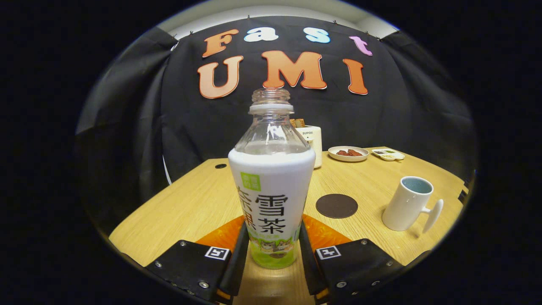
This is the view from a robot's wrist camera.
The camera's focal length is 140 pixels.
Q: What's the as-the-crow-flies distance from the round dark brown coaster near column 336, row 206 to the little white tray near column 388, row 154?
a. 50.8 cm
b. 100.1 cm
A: a. 50.8 cm
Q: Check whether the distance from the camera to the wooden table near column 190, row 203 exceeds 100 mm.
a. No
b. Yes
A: b. Yes
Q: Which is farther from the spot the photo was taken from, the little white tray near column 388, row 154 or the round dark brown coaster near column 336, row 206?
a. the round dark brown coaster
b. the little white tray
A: b. the little white tray
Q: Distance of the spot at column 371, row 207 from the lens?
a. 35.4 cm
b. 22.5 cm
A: b. 22.5 cm
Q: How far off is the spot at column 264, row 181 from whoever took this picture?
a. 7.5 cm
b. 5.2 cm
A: a. 7.5 cm
